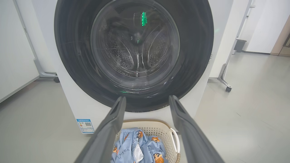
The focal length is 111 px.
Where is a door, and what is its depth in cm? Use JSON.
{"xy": [192, 56], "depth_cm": 37.0}
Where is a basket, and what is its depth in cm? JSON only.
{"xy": [167, 131], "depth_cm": 49.0}
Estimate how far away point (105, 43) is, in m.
0.379
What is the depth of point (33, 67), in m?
0.915
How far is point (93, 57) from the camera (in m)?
0.373
